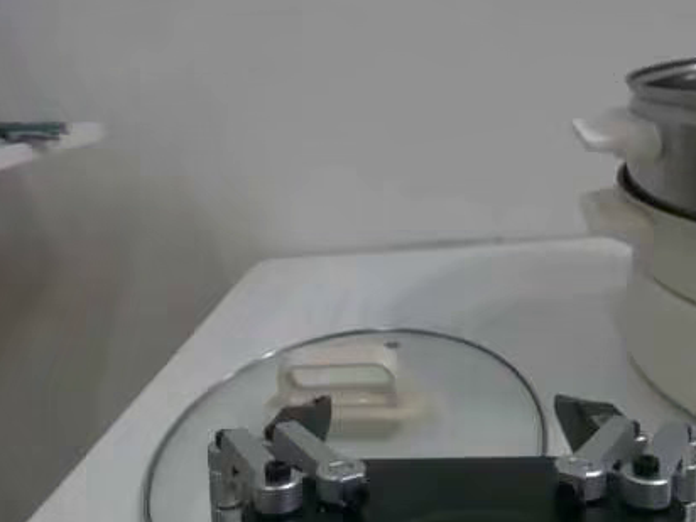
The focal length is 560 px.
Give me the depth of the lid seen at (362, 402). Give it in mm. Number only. 386
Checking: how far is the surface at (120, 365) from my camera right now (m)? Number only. 0.926
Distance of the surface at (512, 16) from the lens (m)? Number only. 0.608
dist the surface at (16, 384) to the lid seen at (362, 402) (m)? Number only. 0.825
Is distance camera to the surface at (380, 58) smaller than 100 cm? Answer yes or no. Yes
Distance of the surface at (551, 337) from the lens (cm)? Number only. 48.2
